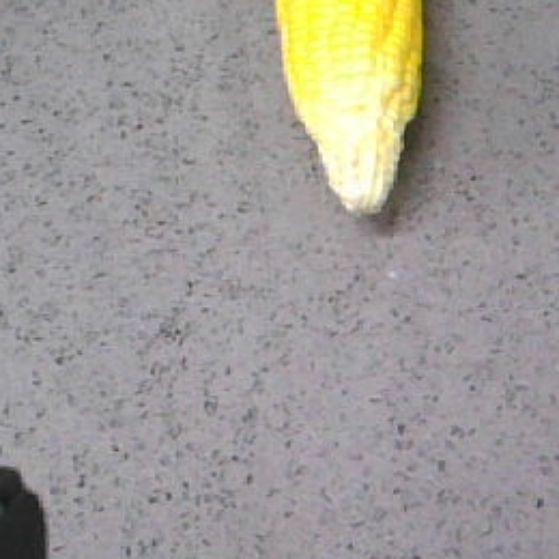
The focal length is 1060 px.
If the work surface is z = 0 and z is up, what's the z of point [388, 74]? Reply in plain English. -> Its height is 3.7 cm.
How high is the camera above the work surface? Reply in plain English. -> It's 27.2 cm up.
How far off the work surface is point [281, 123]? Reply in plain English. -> Its height is 0.0 cm.
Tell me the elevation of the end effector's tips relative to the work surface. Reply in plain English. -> The tips are 15.6 cm up.
